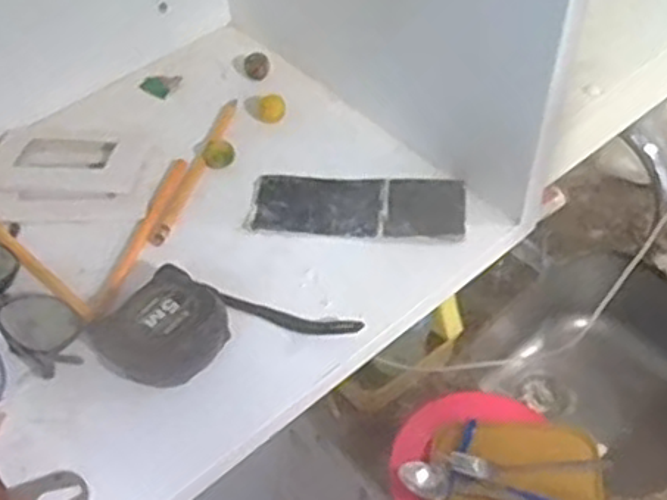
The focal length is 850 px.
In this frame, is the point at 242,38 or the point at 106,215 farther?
the point at 242,38

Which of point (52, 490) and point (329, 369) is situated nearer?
point (52, 490)

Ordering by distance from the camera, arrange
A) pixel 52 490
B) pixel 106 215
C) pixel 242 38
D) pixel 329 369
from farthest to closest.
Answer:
1. pixel 242 38
2. pixel 106 215
3. pixel 329 369
4. pixel 52 490

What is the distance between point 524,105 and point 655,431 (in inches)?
43.69

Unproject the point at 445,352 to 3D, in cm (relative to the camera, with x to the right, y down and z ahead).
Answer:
(16.0, 14.6, 121.5)

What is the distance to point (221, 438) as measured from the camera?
1.661 feet

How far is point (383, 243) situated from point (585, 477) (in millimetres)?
605

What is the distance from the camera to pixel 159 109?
2.256 ft

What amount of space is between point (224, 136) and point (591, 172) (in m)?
1.018

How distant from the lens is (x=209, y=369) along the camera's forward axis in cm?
53.6

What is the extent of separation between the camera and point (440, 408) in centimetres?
112.0

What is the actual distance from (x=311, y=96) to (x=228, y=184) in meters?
0.114

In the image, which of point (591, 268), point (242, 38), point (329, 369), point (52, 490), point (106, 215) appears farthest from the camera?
point (591, 268)

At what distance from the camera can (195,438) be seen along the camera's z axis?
0.506 meters

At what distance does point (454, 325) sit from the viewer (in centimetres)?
121.6

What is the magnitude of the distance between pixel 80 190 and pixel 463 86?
0.283 meters

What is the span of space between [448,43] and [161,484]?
1.061 ft

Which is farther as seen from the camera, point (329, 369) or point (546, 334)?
point (546, 334)

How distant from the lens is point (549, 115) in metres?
0.519

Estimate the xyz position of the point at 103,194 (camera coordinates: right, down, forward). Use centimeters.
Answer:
(-16.6, -4.0, 61.4)

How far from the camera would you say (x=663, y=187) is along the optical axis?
1051 mm

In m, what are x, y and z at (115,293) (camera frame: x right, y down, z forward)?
(-0.146, 0.029, 0.567)

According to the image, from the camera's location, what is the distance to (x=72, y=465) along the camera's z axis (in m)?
0.487
